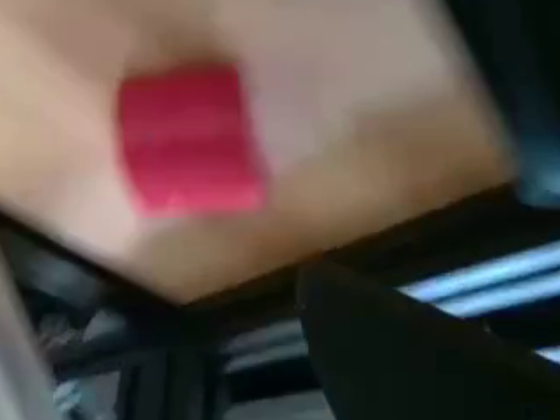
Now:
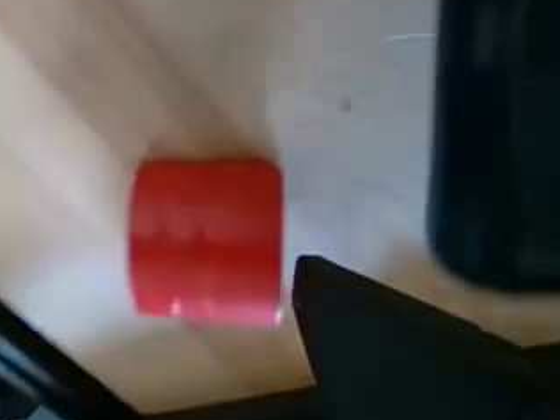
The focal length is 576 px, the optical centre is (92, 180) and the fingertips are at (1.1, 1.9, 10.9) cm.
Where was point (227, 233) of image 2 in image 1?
[201, 131]
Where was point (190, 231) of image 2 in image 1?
[170, 135]
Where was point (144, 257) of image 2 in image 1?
[141, 163]
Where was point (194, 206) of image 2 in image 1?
[170, 113]
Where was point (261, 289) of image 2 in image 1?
[243, 173]
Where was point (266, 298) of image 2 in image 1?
[249, 180]
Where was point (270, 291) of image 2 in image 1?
[250, 173]
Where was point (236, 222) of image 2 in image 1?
[207, 120]
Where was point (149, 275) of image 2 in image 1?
[149, 177]
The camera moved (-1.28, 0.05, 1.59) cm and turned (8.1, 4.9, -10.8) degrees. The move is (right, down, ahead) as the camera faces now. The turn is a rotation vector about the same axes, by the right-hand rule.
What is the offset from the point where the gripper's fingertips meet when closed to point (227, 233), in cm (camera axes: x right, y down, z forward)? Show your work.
In image 1: (201, 131)
Lens distortion: small
Without the rotation = (201, 131) rotated by (-8.1, -4.9, 10.8) degrees = (150, 229)
Parallax in x = 150 − 227 = -77 px
Pixels from centre = 150 − 92 = 58 px
Depth = (focal length × move right − pixels from centre × move ahead) ÷ parallax = (576 × (-1.28) − 58 × 1.59) ÷ (-77) = (-737.28 − 92.22) ÷ (-77) = -829.5 ÷ (-77) = 10.8 cm
Right of the camera = (x − centre x) × depth ÷ focal length = (227 − 92) × 10.8 ÷ 576 = 2.5 cm
Down from the camera = (y − centre y) × depth ÷ focal length = (233 − 180) × 10.8 ÷ 576 = 1.0 cm
Offset = (right, down, depth) − fingertips = (2.5, 1.0, 10.8) − (1.1, 1.9, 10.9) = (1.4, -0.9, -0.1) cm
Would closing now pinch that exact spot? yes
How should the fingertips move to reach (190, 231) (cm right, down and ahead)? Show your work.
In image 1: (170, 135)
Lens distortion: small
Without the rotation = (170, 135) rotated by (-8.1, -4.9, 10.8) degrees = (120, 227)
Parallax in x = 120 − 190 = -70 px
Pixels from centre = 120 − 92 = 28 px
Depth = (focal length × move right − pixels from centre × move ahead) ÷ parallax = (576 × (-1.28) − 28 × 1.59) ÷ (-70) = (-737.28 − 44.52) ÷ (-70) = -781.8 ÷ (-70) = 11.2 cm
Right of the camera = (x − centre x) × depth ÷ focal length = (190 − 92) × 11.2 ÷ 576 = 1.9 cm
Down from the camera = (y − centre y) × depth ÷ focal length = (231 − 180) × 11.2 ÷ 576 = 1.0 cm
Offset = (right, down, depth) − fingertips = (1.9, 1.0, 11.2) − (1.1, 1.9, 10.9) = (0.8, -0.9, 0.3) cm
Would closing now pinch that exact spot? maybe
